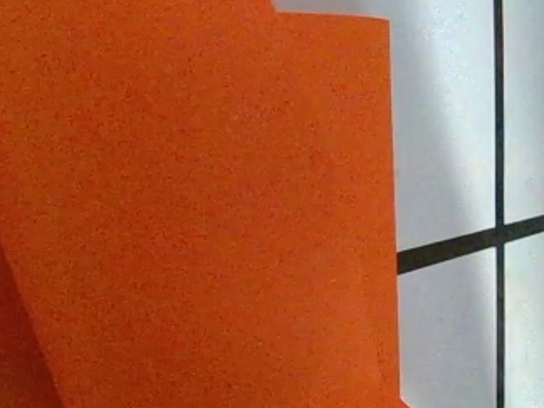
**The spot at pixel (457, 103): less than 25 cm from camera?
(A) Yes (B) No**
A

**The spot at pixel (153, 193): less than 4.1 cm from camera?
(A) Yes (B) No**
B

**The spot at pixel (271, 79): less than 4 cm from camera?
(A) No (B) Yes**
A

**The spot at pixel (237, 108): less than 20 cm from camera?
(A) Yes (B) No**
A

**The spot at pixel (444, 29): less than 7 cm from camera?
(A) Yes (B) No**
B

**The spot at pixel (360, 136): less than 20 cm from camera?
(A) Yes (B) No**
A

